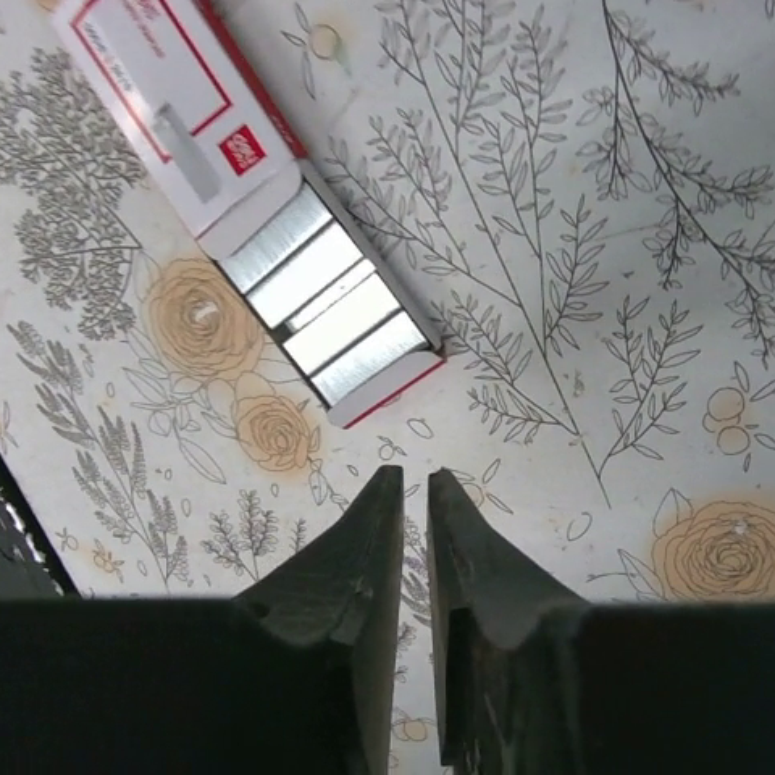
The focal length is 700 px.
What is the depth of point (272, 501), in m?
0.232
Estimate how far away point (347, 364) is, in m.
0.197
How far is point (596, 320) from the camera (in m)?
0.184
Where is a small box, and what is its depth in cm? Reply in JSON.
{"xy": [267, 218], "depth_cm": 18.7}
